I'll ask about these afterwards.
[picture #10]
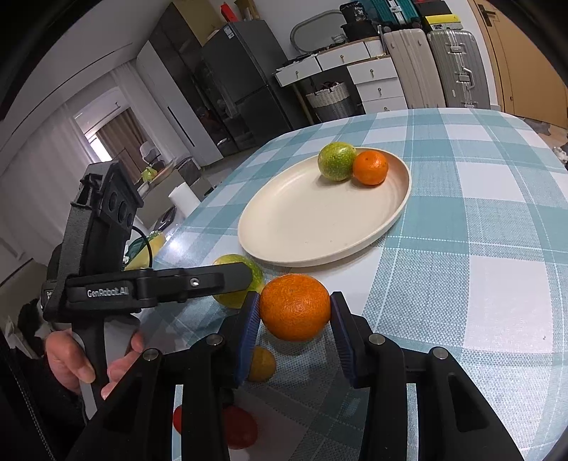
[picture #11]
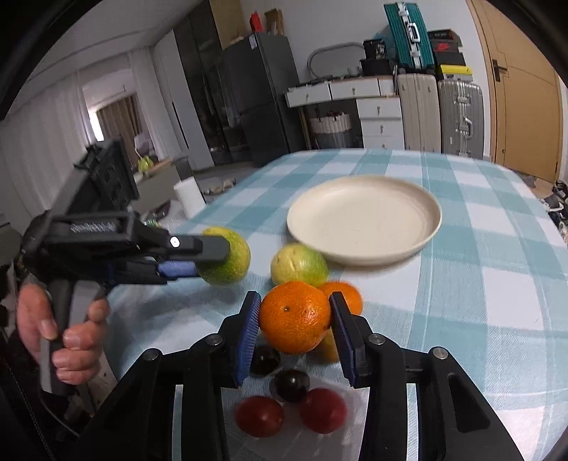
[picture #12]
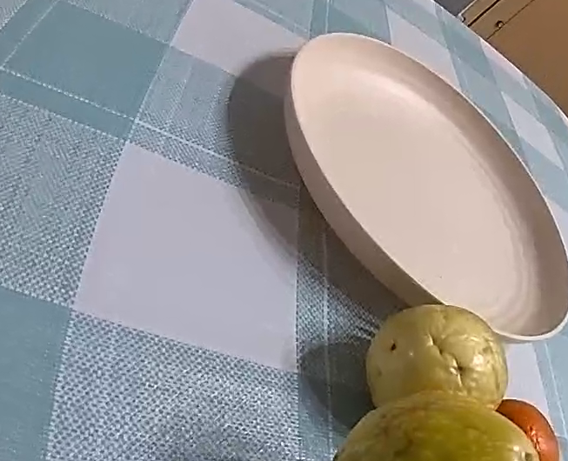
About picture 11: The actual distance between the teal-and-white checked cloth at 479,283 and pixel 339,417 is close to 177 mm.
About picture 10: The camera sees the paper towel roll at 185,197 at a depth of 607 mm.
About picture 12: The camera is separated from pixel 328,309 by 199 mm.
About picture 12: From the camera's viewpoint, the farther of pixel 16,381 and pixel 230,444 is pixel 230,444.
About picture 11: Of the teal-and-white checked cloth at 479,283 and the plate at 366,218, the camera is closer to the teal-and-white checked cloth.
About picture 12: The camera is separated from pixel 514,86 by 545 mm.
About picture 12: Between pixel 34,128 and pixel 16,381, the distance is 90 mm.
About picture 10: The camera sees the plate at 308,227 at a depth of 231 mm.
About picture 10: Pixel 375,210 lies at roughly 202 mm from the camera.
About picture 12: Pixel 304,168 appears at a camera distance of 207 mm.
